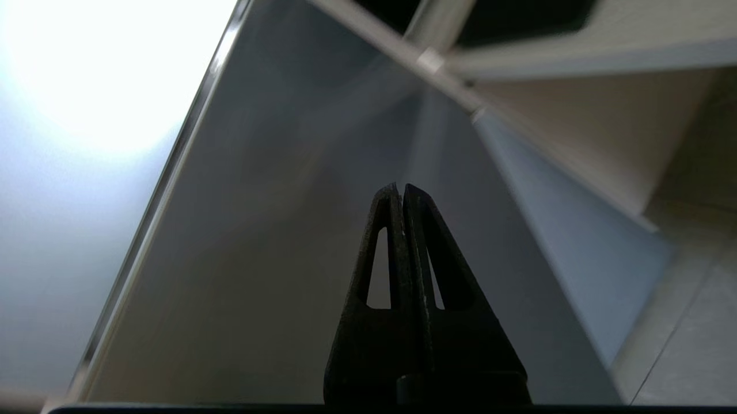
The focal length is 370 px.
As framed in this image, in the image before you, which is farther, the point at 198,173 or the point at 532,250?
the point at 532,250

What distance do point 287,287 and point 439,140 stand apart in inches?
13.46

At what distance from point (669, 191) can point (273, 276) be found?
1.123m

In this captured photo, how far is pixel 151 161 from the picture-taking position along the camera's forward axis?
457 mm

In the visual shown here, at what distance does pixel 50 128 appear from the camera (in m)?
0.409

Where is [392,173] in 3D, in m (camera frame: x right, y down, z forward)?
(0.036, -0.054, 0.604)

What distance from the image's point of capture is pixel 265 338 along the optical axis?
0.575 meters

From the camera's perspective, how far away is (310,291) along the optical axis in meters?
0.589

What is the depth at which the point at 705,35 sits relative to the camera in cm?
32.0

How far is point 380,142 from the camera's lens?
58.6cm

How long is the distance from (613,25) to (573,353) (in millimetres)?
771

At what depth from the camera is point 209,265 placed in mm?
522

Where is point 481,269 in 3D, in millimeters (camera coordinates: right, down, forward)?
(212, 120, 713)

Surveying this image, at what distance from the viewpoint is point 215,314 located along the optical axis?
53.9 centimetres

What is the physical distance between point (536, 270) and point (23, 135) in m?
0.841

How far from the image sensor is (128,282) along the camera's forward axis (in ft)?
1.582

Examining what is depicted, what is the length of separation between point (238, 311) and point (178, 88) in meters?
0.317

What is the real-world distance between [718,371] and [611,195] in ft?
1.504

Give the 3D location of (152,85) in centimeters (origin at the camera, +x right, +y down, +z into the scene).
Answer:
(-25.7, -14.3, 43.7)

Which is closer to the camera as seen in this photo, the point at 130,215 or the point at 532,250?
the point at 130,215

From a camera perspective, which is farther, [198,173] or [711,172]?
[711,172]
